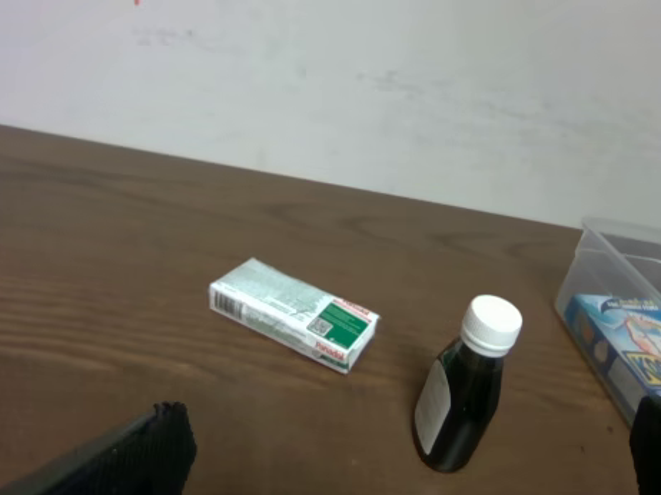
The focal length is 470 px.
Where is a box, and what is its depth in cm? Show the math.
Position in the image: (319, 324)
Edges: (224, 277), (365, 347)
Span in the image = sqrt((365 - 224)**2 + (347 - 277)**2) = 157 px
True span ~ 12.2 cm
Depth = focal length * true span / span in the image = 470 * 12.2 / 157 = 36.5 cm
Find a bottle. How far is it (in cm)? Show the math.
Position in the image: (459, 395)
Edges: (431, 369), (498, 395)
Span in the image = sqrt((498 - 431)**2 + (395 - 369)**2) = 72 px
True span ~ 4.2 cm
Depth = focal length * true span / span in the image = 470 * 4.2 / 72 = 27.4 cm
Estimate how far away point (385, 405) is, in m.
0.324
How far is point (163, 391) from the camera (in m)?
0.291
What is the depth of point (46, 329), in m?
0.309
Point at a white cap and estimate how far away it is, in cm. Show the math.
Position in the image: (491, 324)
Edges: (478, 351), (504, 299)
Span in the image = sqrt((504 - 478)**2 + (351 - 299)**2) = 58 px
True span ~ 3.3 cm
Depth = focal length * true span / span in the image = 470 * 3.3 / 58 = 26.7 cm
